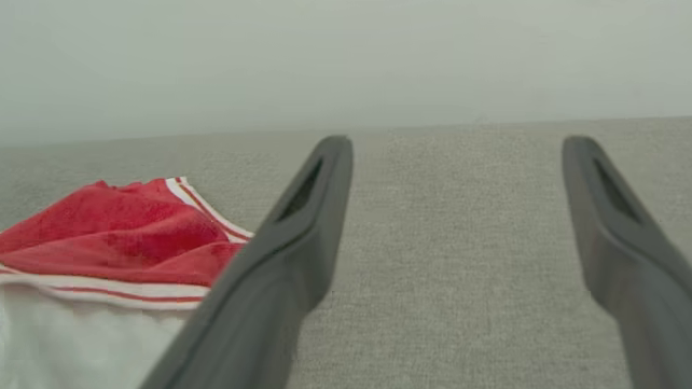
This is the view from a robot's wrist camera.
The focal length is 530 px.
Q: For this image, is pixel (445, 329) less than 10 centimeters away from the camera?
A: No.
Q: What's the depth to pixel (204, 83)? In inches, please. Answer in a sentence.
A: Pixel (204, 83) is at a depth of 28.3 inches.
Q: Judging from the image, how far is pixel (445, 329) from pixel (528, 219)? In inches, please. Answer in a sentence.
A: The actual distance between pixel (445, 329) and pixel (528, 219) is close to 4.2 inches.
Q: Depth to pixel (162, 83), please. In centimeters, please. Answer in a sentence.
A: Pixel (162, 83) sits 73.4 centimeters from the camera.
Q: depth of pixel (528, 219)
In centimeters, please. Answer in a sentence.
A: Pixel (528, 219) sits 34.7 centimeters from the camera.
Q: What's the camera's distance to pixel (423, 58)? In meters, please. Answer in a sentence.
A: Along the camera's viewing axis, pixel (423, 58) is 0.634 meters out.
